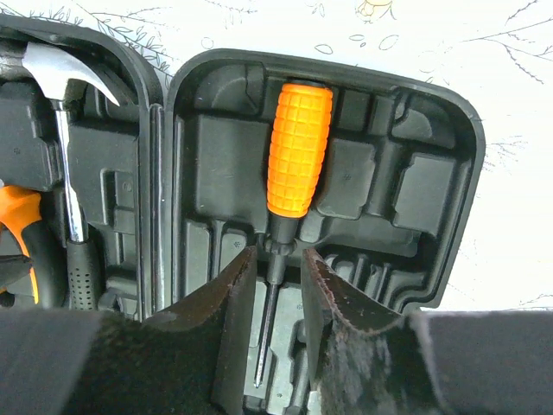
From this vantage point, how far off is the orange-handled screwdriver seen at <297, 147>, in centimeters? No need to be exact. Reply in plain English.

15 cm or so.

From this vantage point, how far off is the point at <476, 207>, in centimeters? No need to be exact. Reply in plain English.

19 cm or so.

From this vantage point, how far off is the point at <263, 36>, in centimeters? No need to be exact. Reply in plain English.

17 cm or so.

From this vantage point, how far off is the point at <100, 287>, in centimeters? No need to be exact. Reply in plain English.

22 cm or so.

